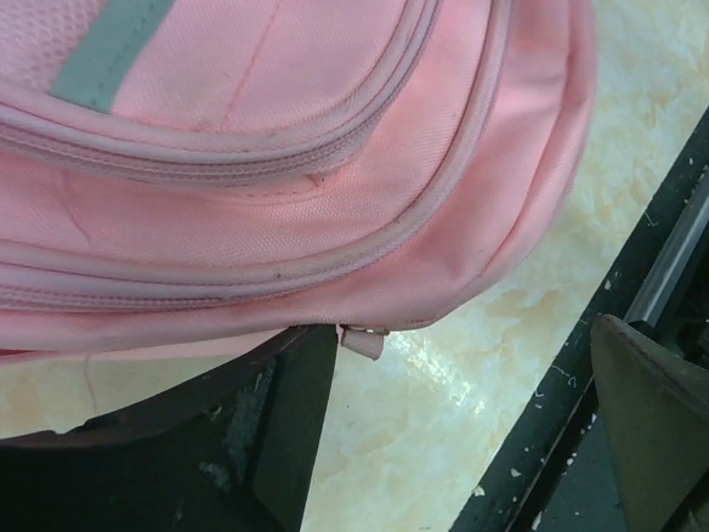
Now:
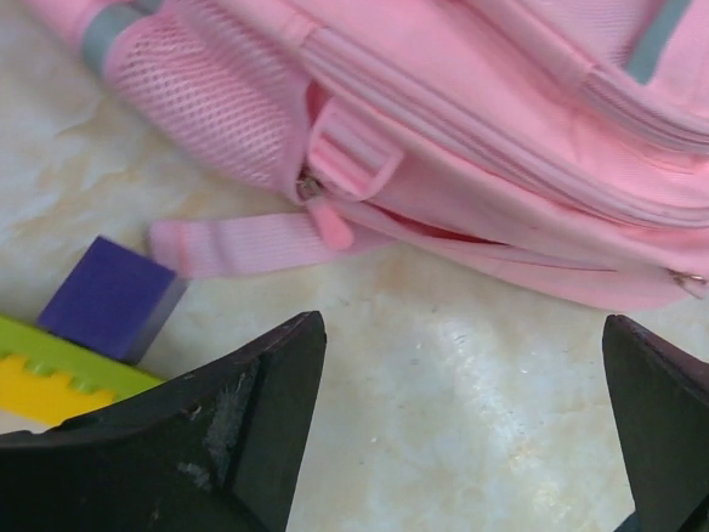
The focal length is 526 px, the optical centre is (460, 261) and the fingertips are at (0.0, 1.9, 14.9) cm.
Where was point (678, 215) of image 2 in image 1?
[302, 271]
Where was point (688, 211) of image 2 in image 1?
[322, 258]
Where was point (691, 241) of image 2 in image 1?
[359, 280]
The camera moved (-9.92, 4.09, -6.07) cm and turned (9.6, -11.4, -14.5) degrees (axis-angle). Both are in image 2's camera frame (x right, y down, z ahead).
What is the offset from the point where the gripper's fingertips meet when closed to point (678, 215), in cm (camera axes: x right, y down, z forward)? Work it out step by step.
Match in image 1: (302, 271)
Lens distortion: small
Without the rotation = (302, 271) rotated by (-9.6, 11.4, 14.5) degrees = (401, 331)
Disparity in x = 401 - 678 = -277 px
Pixels from centre = 401 - 460 = -59 px
Depth = (focal length * move right - pixels from centre * move ahead) / disparity = (526 * (-9.92) - (-59) * (-6.07)) / (-277) = (-5217.92 - 358.13) / (-277) = -5576.05 / (-277) = 20.1 cm
Right of the camera = (x - centre x) * depth / focal length = (678 - 460) * 20.1 / 526 = 8.3 cm
Down from the camera = (y - centre y) * depth / focal length = (215 - 261) * 20.1 / 526 = -1.8 cm
From the fingertips = (right, down, depth) - fingertips = (8.3, -1.8, 20.1) - (0.0, 1.9, 14.9) = (8.3, -3.7, 5.2) cm
Would the fingertips close on that exact spot? no
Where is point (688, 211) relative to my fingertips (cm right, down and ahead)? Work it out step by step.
Match in image 1: (322, 258)
Lens distortion: small
Without the rotation = (322, 258) rotated by (-9.6, 11.4, 14.5) degrees = (422, 324)
Disparity in x = 422 - 688 = -266 px
Pixels from centre = 422 - 460 = -38 px
Depth = (focal length * move right - pixels from centre * move ahead) / disparity = (526 * (-9.92) - (-38) * (-6.07)) / (-266) = (-5217.92 - 230.66) / (-266) = -5448.58 / (-266) = 20.5 cm
Right of the camera = (x - centre x) * depth / focal length = (688 - 460) * 20.5 / 526 = 8.9 cm
Down from the camera = (y - centre y) * depth / focal length = (211 - 261) * 20.5 / 526 = -1.9 cm
From the fingertips = (right, down, depth) - fingertips = (8.9, -1.9, 20.5) - (0.0, 1.9, 14.9) = (8.9, -3.8, 5.6) cm
Would the fingertips close on that exact spot? no
